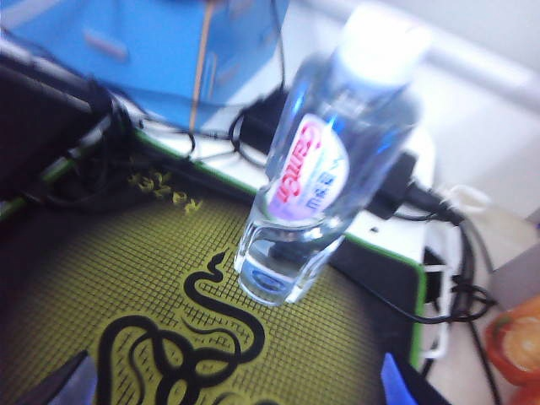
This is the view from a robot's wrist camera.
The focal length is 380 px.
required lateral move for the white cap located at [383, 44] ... Right.
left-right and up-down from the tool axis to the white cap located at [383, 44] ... Right: 5 centimetres / up: 6 centimetres.
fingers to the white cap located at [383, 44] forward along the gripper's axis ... 9 centimetres.
